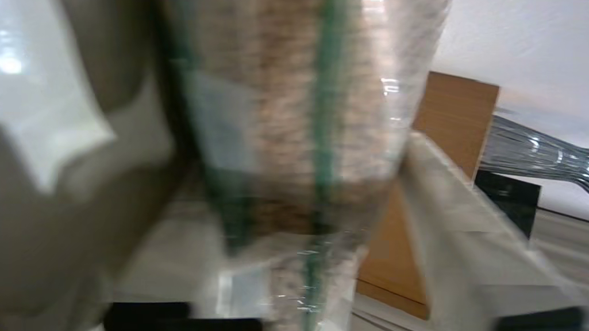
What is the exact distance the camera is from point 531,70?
49.1 centimetres

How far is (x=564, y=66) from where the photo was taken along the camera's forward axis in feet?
1.500

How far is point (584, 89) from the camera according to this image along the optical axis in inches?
19.58

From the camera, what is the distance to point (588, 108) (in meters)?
0.546
